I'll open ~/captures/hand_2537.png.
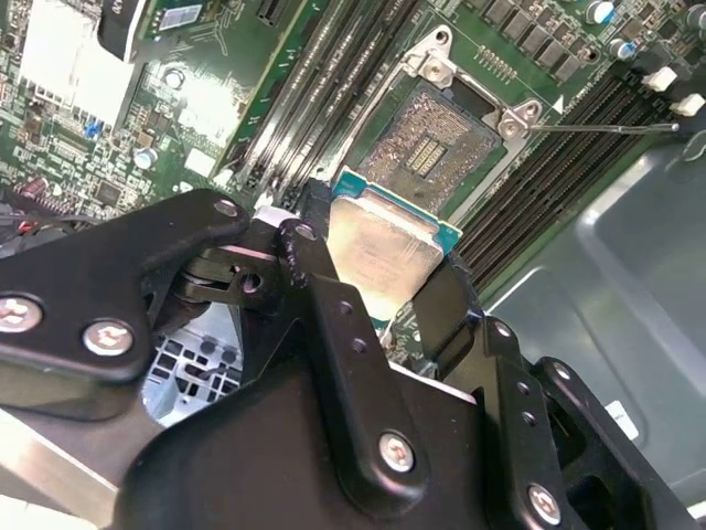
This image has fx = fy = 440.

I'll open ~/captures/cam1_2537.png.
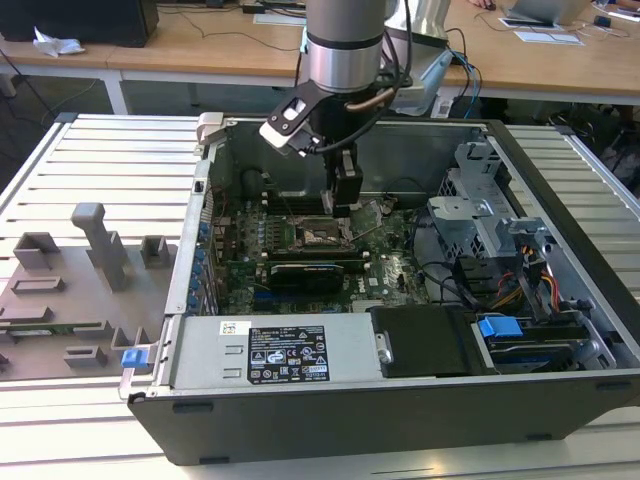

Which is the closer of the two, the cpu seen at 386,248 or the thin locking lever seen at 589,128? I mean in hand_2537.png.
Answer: The cpu
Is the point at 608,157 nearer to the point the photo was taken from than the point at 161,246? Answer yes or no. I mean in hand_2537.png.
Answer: No
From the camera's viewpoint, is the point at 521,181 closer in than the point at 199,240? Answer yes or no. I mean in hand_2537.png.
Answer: No
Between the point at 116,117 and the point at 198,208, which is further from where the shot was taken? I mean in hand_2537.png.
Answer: The point at 116,117
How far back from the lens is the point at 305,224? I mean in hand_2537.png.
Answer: Around 11.4 centimeters
